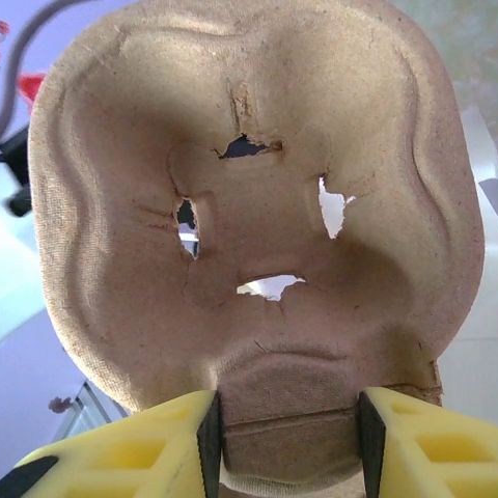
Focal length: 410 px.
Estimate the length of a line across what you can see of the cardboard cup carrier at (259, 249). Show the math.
Real size ≈ 9.7 cm
Endpoints: (40, 249), (483, 249)
Size in pixels = 483 - 40 = 443 px
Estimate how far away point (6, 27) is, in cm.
42.9
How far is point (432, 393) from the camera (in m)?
0.096
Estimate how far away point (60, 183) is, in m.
0.086
